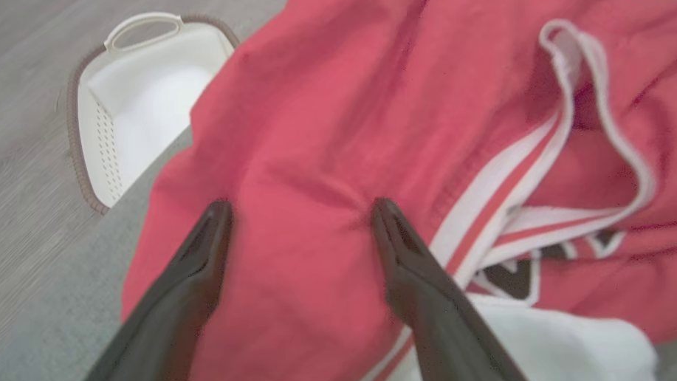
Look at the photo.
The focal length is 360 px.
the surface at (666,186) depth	11.3 centimeters.
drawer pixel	Can't see any drawer.
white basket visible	True.
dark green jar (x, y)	Dark green jar not visible.
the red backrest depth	No red backrest in view.
